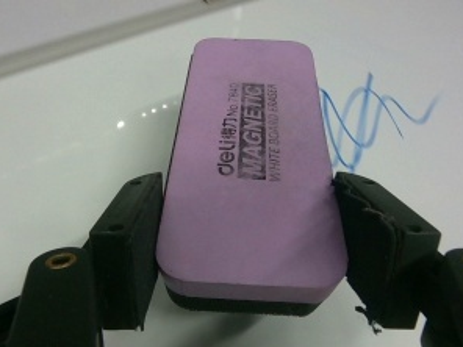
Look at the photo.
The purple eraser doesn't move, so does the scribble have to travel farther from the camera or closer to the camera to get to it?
closer

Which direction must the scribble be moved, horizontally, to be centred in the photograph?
left

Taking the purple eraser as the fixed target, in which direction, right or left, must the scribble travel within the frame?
left

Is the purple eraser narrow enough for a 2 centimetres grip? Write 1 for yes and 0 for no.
0

